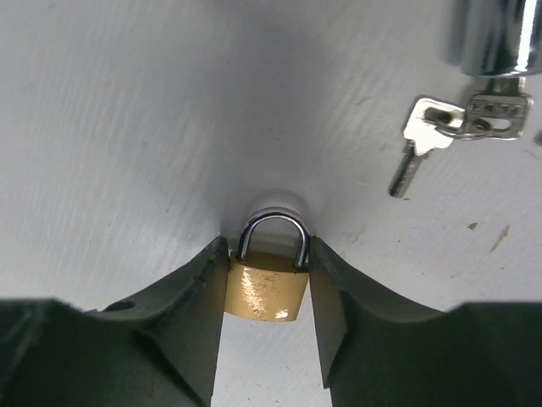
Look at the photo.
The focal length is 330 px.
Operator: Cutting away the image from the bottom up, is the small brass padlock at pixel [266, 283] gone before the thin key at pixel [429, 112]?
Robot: yes
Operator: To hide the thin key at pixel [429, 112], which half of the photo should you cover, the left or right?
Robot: right
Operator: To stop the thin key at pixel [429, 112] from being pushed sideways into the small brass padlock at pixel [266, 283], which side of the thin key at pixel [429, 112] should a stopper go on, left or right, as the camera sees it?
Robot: left
